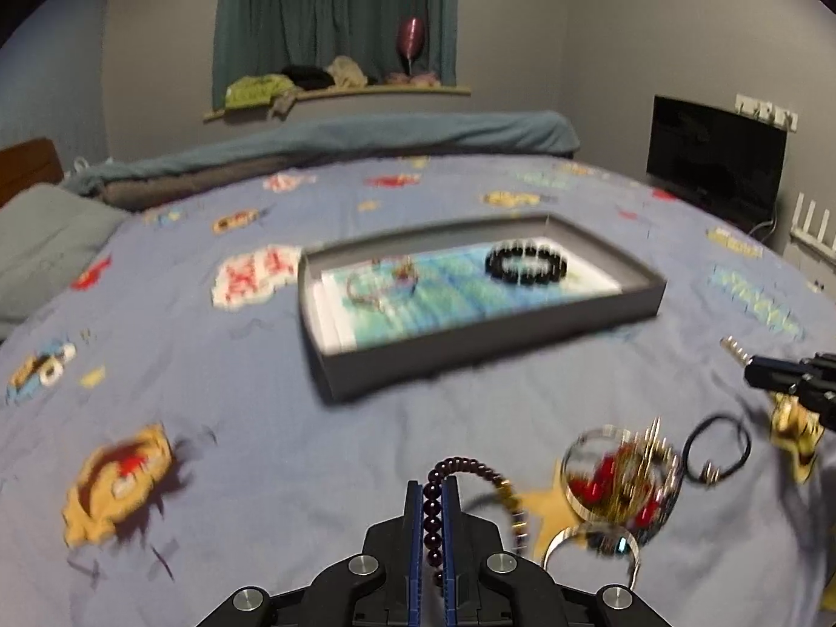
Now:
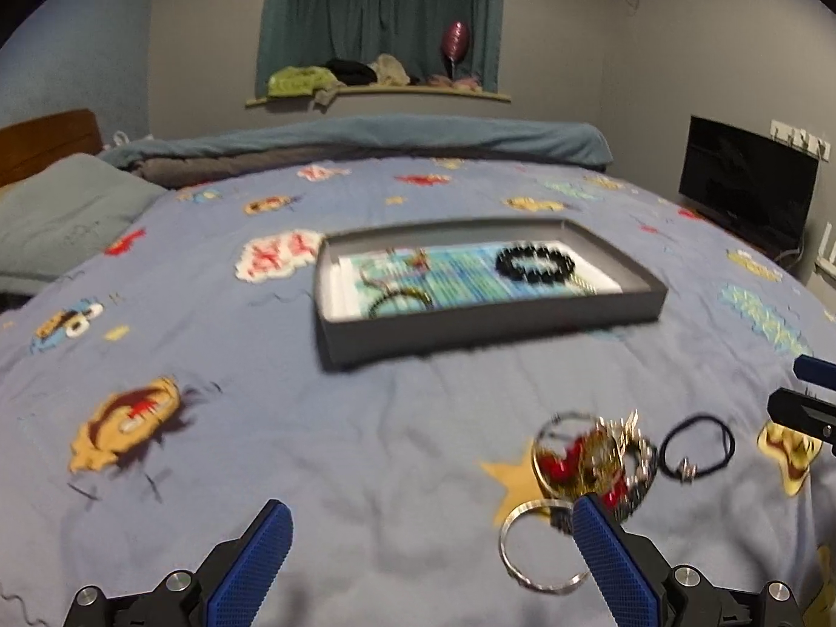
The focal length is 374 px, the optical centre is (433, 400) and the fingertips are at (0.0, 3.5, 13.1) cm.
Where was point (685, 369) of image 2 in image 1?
[694, 366]
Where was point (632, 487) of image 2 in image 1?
[662, 500]
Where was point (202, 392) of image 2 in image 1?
[196, 442]
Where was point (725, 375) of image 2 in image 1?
[731, 367]
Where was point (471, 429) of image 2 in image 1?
[495, 458]
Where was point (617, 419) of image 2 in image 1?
[641, 432]
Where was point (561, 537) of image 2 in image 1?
[599, 562]
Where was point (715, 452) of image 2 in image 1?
[733, 451]
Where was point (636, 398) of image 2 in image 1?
[652, 403]
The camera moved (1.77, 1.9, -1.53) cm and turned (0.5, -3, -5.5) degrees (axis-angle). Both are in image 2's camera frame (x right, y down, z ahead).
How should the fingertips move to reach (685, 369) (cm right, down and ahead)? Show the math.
Same point in image 1: (694, 366)
Lens distortion: too large to triangulate
Depth ≈ 23.5 cm
Right of the camera ≈ 19.0 cm
Down from the camera ≈ -2.3 cm
Offset = (right, down, depth) - fingertips = (19.0, -2.3, 23.5) - (0.0, 3.5, 13.1) = (19.0, -5.8, 10.4) cm
If I closed now, would that point be between the fingertips? no
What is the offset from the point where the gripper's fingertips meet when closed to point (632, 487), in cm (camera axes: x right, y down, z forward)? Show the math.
Same point in image 1: (662, 500)
Lens distortion: too large to triangulate
Depth ≈ 17.0 cm
Right of the camera ≈ 10.3 cm
Down from the camera ≈ 4.5 cm
Offset = (right, down, depth) - fingertips = (10.3, 4.5, 17.0) - (0.0, 3.5, 13.1) = (10.3, 1.0, 3.9) cm
If I closed now, would that point be between the fingertips? no
